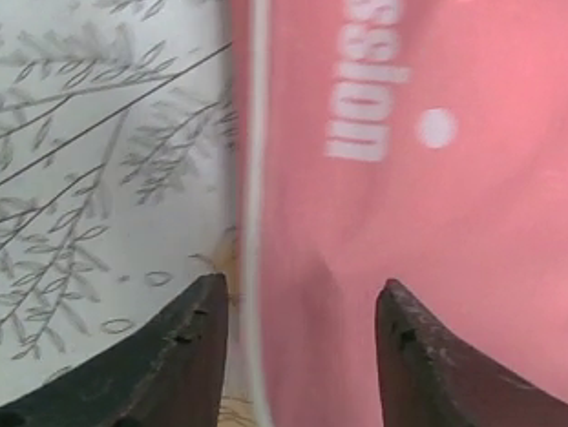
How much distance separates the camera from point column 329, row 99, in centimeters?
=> It's roughly 18.0cm from the lens.
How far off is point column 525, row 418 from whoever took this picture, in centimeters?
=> Approximately 7.8cm.
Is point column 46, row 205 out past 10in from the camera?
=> No.
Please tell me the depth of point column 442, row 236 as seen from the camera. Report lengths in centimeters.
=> Its depth is about 18.8cm.
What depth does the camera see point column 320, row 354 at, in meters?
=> It's about 0.186m away.
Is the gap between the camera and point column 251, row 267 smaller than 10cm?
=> No.
